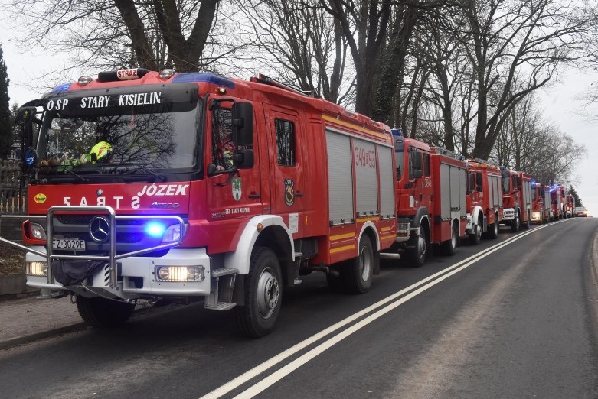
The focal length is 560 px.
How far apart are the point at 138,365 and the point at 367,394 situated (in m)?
2.32

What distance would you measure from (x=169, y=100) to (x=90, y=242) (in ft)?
5.44

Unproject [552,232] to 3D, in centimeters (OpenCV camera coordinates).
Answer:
(1280, 168, 2815)

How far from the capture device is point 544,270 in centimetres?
1295

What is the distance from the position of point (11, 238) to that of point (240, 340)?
710 centimetres

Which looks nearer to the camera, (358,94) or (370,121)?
(370,121)

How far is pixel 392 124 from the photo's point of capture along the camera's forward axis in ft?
87.0

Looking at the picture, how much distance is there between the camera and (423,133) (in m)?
35.9

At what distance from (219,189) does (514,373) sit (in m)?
3.41

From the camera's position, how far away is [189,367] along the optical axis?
5.48 metres

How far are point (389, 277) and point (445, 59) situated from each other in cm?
1358

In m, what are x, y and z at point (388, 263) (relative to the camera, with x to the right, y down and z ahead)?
(2.38, 1.70, 14.90)

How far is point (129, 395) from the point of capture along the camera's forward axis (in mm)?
4677

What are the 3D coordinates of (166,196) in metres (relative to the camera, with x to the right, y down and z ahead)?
(-1.30, -0.03, 5.55)

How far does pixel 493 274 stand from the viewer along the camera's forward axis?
1221 centimetres

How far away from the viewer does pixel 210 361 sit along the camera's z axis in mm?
5645

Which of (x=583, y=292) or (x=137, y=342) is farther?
(x=583, y=292)

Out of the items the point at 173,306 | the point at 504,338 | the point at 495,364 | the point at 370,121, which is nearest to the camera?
the point at 495,364

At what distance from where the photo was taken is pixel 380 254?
11.2 meters

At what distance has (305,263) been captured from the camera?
26.5ft

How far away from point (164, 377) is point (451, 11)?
49.5 feet

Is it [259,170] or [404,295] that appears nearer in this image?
[259,170]

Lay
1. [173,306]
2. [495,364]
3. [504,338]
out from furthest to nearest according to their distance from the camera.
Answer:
[173,306]
[504,338]
[495,364]
